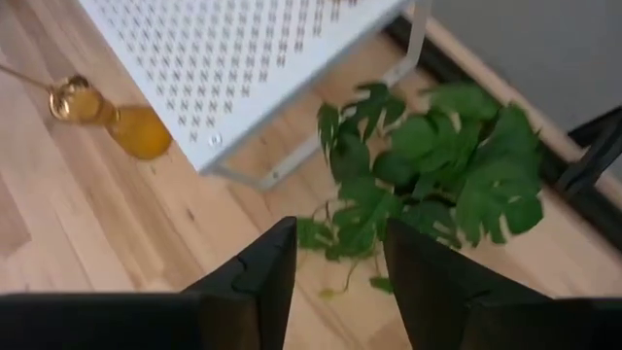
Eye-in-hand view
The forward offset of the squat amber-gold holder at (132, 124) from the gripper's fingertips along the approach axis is 24.2 centimeters.
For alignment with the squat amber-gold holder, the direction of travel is left.
